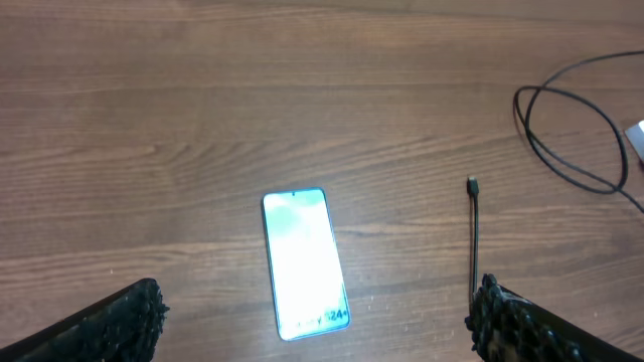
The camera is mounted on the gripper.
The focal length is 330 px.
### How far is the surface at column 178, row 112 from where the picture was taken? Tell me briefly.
0.418 metres or so.

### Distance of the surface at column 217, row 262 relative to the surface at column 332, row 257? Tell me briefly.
Close to 0.125 metres.

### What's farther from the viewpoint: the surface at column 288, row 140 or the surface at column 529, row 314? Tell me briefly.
The surface at column 288, row 140 is further away.

